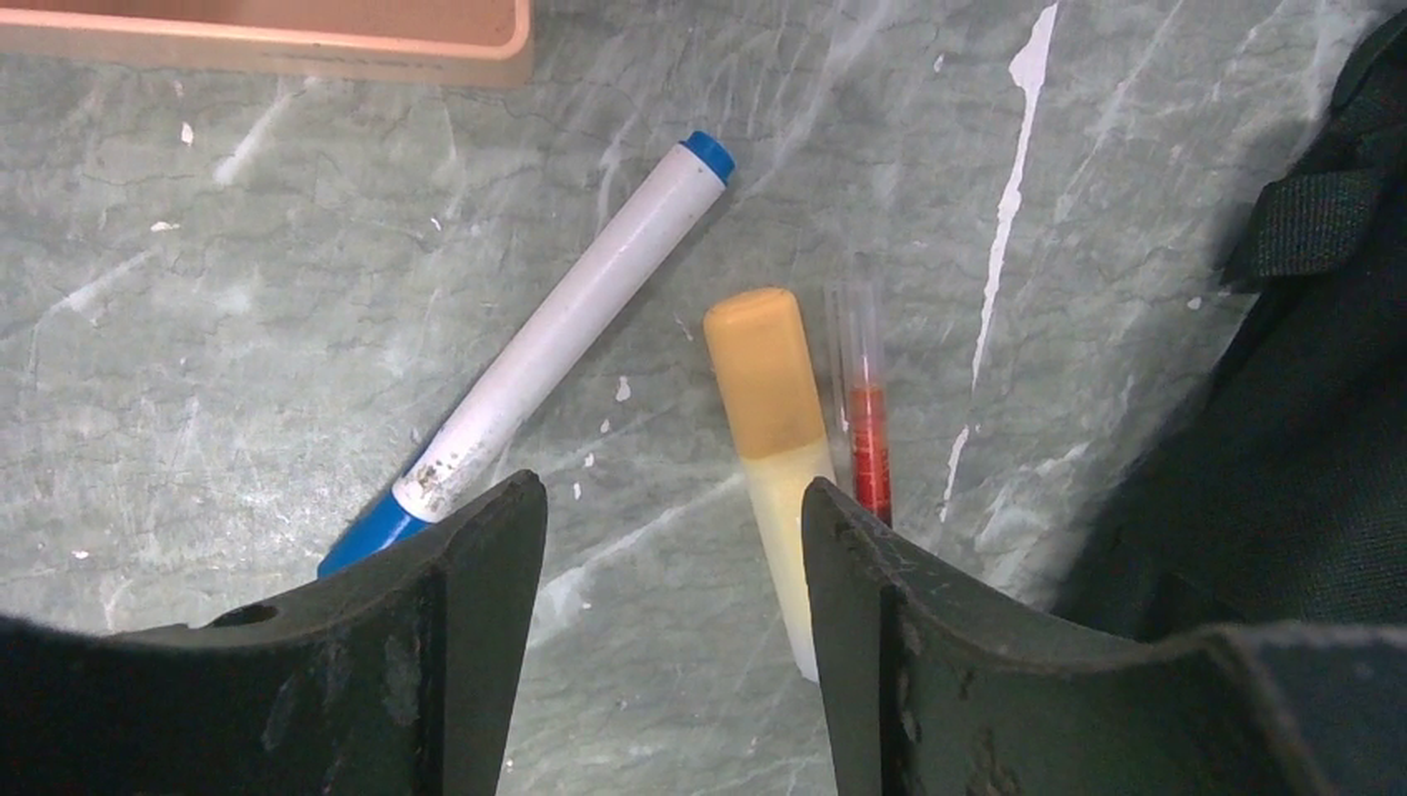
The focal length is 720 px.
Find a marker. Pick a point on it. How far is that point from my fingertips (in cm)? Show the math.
Where the fingertips would meet: at (672, 486), depth ≈ 14.9 cm
Marker: at (681, 189), depth ≈ 16.2 cm
Forward = object depth - fingertip depth = 16.2 - 14.9 = 1.3 cm
Right of the fingertips ≈ 0.1 cm
Down from the fingertips ≈ -6.6 cm
Total distance = √(forward² + right² + down²) = √(1.3² + 0.1² + (-6.6)²) = 6.7 cm
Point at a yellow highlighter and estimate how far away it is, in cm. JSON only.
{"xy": [754, 332], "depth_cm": 17.2}
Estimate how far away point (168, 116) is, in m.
0.151
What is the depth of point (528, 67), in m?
0.159
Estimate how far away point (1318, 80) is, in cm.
20.1
